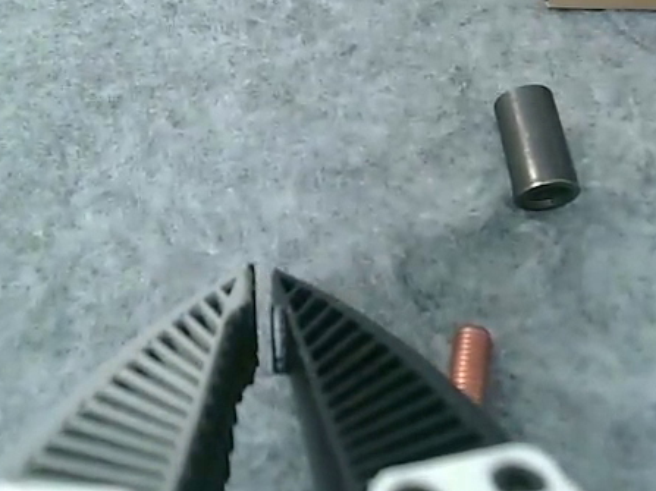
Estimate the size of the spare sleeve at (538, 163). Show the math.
Physical size: about 3.5 cm
Endpoints: (519, 86), (550, 208)
Apparent size = sqrt((550 - 519)^2 + (208 - 86)^2) = 126 px
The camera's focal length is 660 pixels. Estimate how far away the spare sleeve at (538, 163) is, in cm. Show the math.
Distance = focal length * physical size / apparent size = 660 * 3.5 / 126 = 18.3 cm
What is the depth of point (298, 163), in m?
0.176
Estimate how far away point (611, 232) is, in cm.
16.7
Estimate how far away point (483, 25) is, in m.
0.197
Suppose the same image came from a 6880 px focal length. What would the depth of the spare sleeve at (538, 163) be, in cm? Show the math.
Distance = focal length * physical size / apparent size = 6880 * 3.5 / 126 = 191.1 cm
